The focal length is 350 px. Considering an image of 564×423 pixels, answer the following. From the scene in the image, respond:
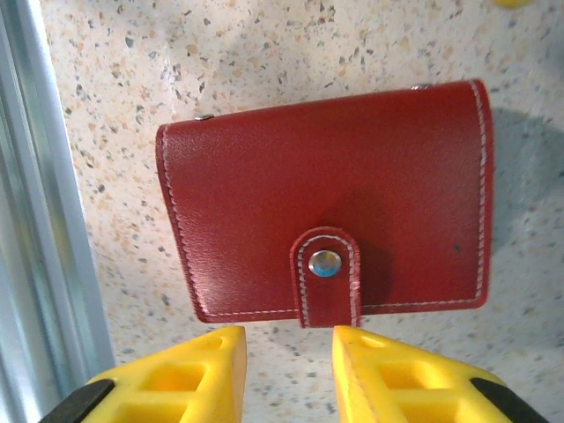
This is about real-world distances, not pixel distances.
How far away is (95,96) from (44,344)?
11.8cm

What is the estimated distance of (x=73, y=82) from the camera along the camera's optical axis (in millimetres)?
135

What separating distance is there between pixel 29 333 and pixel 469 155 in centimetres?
19.7

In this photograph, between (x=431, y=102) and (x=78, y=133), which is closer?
(x=431, y=102)

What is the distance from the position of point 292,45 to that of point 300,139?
0.040m

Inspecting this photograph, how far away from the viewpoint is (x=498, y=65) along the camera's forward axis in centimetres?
11.5

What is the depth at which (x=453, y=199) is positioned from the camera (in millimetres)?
105

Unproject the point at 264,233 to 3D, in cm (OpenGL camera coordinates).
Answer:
(-0.6, -0.6, -11.4)

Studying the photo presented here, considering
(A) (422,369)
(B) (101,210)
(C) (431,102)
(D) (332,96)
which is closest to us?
(A) (422,369)

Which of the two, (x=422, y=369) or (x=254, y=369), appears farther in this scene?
(x=254, y=369)

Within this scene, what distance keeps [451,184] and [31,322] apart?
0.186 meters

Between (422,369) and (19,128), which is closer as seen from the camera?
(422,369)

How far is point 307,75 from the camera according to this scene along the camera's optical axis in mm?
123

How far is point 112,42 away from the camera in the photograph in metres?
0.130

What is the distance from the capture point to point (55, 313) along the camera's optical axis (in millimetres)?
158

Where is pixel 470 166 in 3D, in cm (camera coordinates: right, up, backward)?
(5.6, 1.4, -10.2)

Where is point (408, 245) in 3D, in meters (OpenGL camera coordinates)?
(0.040, -0.010, -0.110)

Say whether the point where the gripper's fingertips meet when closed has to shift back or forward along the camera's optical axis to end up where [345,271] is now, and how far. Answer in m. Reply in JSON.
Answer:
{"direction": "forward", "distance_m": 0.018}

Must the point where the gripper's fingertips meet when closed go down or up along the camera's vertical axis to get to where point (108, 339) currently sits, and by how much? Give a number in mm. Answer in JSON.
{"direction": "down", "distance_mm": 22}

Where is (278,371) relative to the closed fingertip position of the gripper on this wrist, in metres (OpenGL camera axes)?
(-0.003, -0.033, -0.056)

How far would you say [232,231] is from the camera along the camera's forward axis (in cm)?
11.6

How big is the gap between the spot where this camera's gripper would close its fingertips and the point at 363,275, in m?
0.036

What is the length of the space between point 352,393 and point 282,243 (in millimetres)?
54

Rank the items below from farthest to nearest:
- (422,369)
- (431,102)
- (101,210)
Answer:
(101,210) > (431,102) > (422,369)

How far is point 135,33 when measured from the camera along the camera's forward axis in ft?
0.420

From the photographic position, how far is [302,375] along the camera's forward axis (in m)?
0.148
